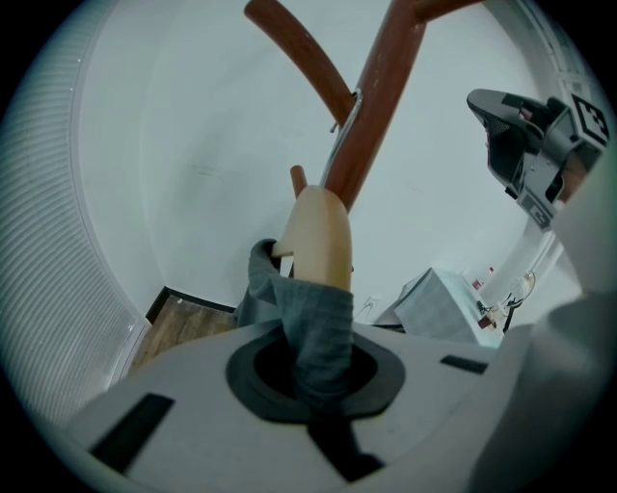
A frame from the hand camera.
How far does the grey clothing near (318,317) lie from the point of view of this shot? 0.066 meters
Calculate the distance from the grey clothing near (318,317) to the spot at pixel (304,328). 0.010 meters
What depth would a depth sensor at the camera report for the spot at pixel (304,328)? 0.066 meters
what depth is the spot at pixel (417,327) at 0.764 meters
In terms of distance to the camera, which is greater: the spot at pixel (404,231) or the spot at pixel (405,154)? The spot at pixel (404,231)
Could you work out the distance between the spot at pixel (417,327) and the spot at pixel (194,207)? 1.397 meters
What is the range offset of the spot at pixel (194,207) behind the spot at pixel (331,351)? 0.407 meters
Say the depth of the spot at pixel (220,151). 0.375 meters
